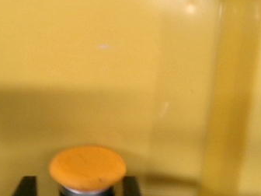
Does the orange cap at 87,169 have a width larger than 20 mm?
Yes
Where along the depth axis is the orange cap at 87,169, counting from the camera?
~15.3 cm
